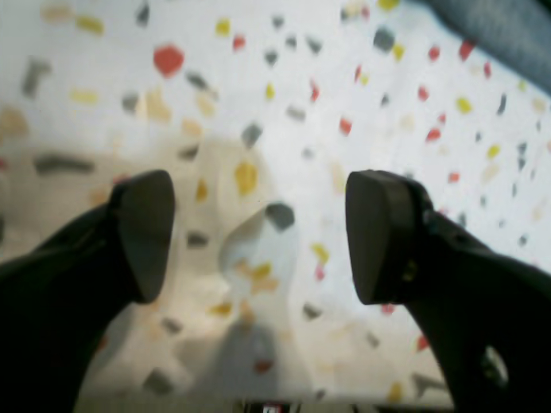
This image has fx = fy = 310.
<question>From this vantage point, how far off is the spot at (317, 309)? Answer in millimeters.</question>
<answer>145 mm</answer>
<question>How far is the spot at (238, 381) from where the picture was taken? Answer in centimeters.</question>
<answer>12.2 cm</answer>
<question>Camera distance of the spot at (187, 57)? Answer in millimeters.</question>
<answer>134 mm</answer>
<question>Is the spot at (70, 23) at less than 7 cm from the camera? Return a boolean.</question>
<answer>False</answer>
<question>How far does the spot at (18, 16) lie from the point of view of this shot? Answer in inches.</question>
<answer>4.4 in</answer>
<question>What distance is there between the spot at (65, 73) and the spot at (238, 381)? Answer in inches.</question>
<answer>5.4 in</answer>
